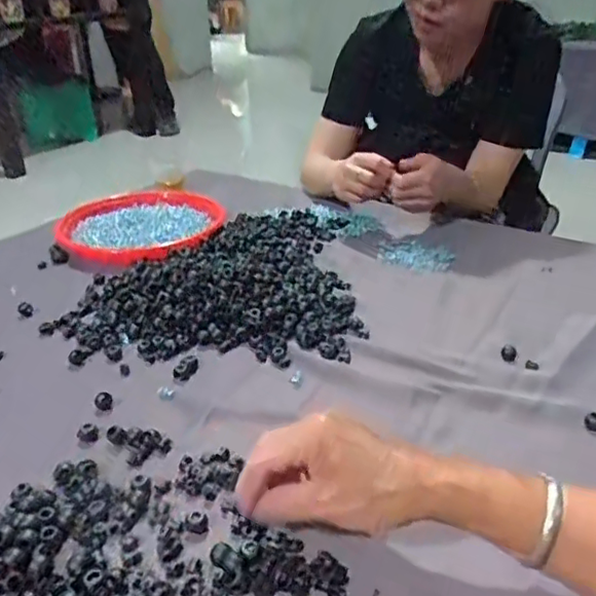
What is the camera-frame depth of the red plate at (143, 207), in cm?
88.1
